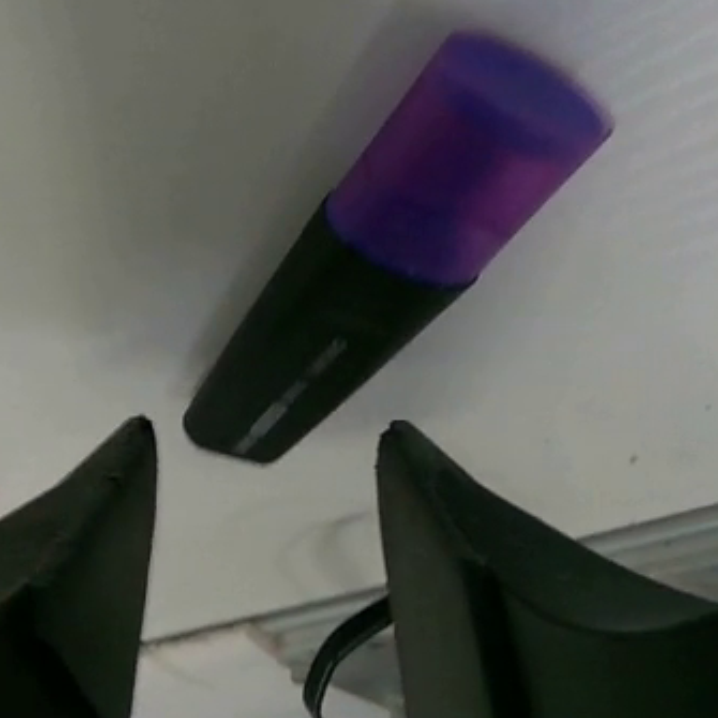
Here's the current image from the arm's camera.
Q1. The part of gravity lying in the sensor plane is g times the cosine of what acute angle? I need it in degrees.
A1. 36°

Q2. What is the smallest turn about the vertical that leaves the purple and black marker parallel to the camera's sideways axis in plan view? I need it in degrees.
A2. 58°

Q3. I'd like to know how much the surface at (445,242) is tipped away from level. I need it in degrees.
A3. 2°

